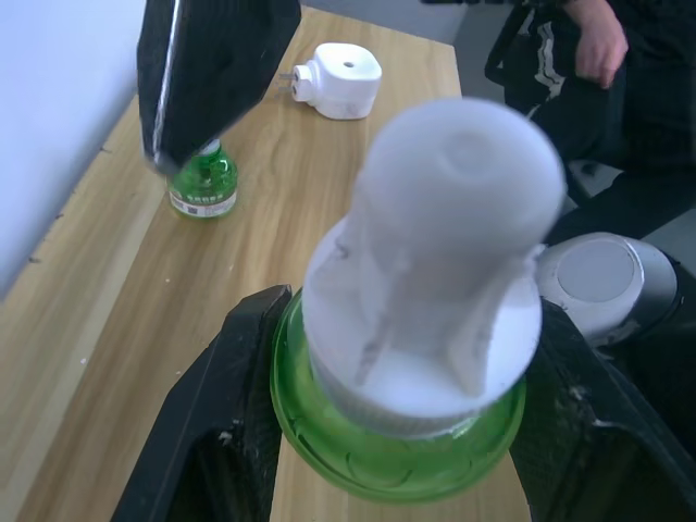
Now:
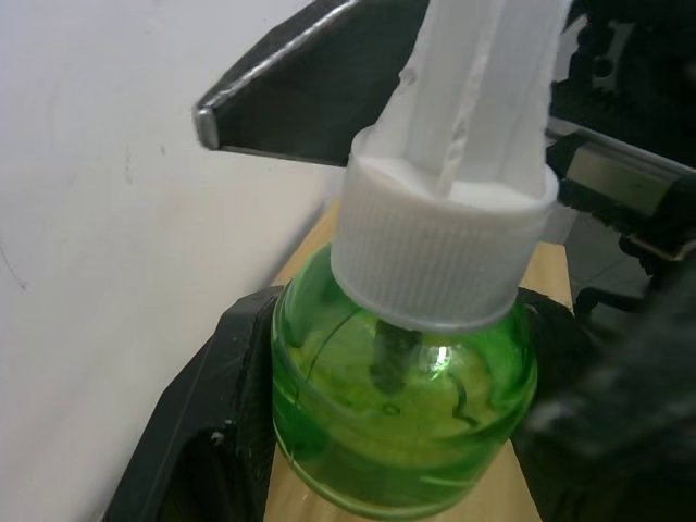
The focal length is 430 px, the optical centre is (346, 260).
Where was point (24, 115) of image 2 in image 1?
out of view
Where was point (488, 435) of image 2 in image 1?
on the gripper
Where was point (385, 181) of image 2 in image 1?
moved
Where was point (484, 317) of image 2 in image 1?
moved
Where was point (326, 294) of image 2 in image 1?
moved
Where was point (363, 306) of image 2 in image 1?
moved
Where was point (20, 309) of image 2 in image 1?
out of view
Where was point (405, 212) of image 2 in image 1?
moved
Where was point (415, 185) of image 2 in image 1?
moved
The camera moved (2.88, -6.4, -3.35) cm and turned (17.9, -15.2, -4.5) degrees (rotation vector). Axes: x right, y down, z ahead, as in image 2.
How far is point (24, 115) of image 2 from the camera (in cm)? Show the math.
In image 1: out of view, so can't triangulate
Estimated depth ≈ 18.3 cm
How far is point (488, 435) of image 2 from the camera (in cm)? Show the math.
In image 1: it moves with the camera, so can't triangulate
Estimated depth ≈ 6.6 cm
